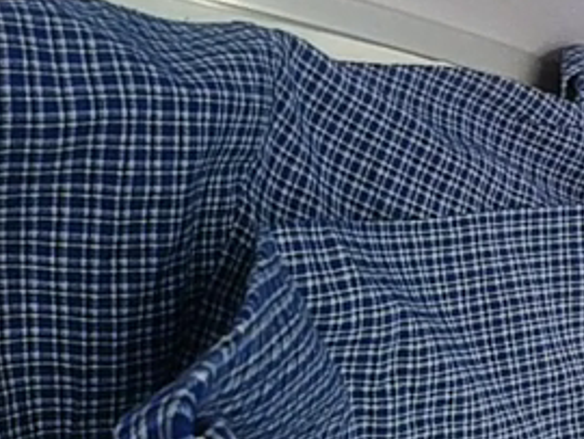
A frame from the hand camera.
(1) Which is the more distant of pixel (347, 163) and pixel (33, 63)? Tell me briefly.
Solution: Looks like pixel (347, 163).
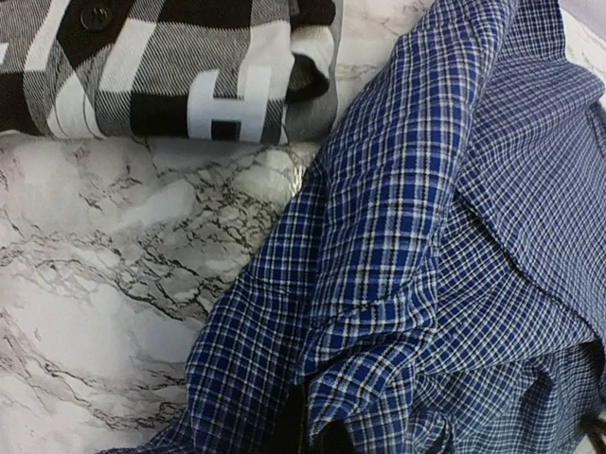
(2) Which is the more distant of pixel (419, 200) and pixel (454, 14)? Tell me briefly.
Solution: Looks like pixel (454, 14).
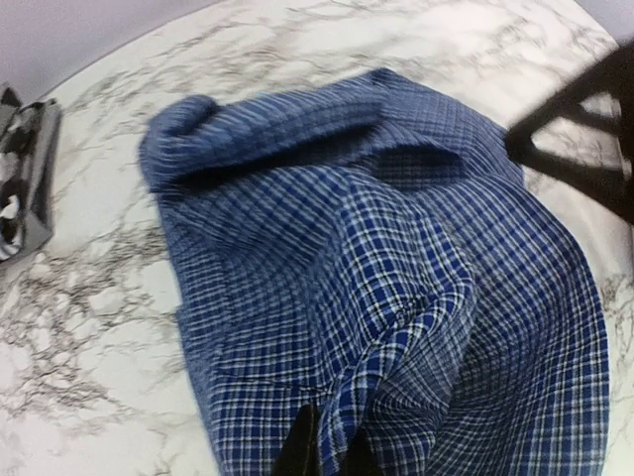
(3) Which is the more distant of pixel (171, 101) and pixel (132, 292)? Tell me briefly.
Solution: Looks like pixel (171, 101).
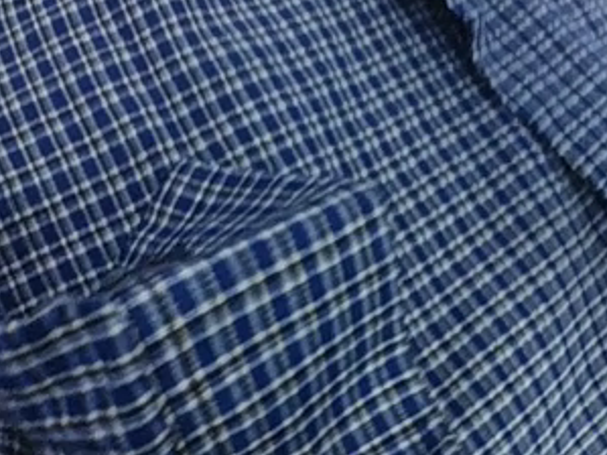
(4) Which is the more distant of pixel (449, 39) and pixel (374, 397)? Tell me briefly.
Solution: Looks like pixel (449, 39).
